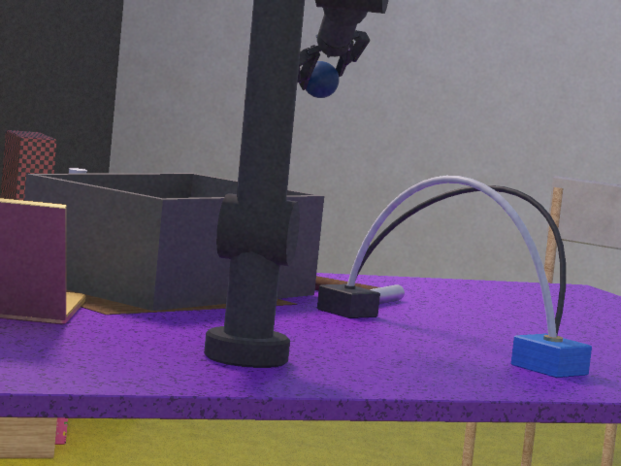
Camera distance of point <235, 64>?
Its depth is about 22.2 feet.

If I'm looking through this camera, how far away is point <375, 297>?
The depth is 9.0 feet.

Which one is more distant from the lens: point <583, 204> or the ball at <323, 81>?
Point <583, 204> is deeper.

